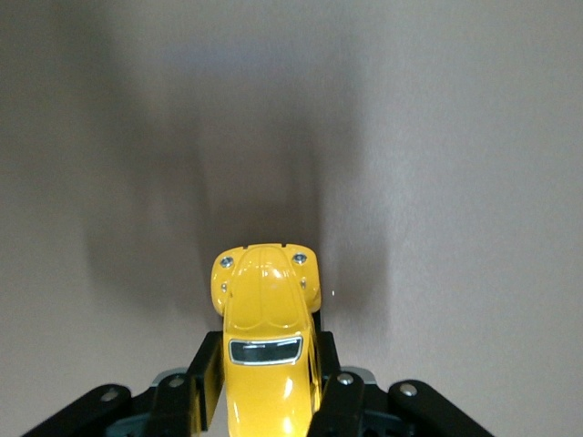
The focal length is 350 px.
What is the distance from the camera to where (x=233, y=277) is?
0.14 m

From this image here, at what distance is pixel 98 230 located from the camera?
0.16 meters

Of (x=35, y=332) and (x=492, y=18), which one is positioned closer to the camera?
(x=492, y=18)

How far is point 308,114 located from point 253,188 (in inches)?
1.59

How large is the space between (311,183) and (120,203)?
3.46 inches

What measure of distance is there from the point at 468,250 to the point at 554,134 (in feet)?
0.20

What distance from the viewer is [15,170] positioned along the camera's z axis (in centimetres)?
16.0

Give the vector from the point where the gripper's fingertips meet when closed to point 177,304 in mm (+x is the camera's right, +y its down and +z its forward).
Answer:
(-45, -19, 6)

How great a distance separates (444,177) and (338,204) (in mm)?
48

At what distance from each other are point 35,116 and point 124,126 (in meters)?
0.04

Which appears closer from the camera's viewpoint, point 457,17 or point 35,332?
point 457,17

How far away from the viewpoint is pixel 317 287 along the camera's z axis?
148mm

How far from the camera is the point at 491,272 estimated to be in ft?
0.54

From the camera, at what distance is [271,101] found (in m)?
0.15

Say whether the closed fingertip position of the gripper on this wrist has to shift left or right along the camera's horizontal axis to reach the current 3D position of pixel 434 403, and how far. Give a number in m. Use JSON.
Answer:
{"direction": "right", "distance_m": 0.052}

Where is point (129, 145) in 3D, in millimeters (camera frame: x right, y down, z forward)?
(-73, -33, 156)

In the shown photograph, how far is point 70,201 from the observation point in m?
0.16

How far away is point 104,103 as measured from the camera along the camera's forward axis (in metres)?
0.15

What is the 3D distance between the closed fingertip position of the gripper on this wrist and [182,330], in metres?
0.04

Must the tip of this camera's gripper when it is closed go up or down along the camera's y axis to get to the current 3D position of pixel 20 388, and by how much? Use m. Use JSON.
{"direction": "down", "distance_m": 0.026}

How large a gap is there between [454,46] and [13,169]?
0.660 feet

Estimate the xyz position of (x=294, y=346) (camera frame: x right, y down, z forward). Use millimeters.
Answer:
(0, 46, 129)

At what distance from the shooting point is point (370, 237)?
0.16m

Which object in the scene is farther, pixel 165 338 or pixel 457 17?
pixel 165 338

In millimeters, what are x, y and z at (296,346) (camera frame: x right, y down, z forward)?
(1, 46, 129)
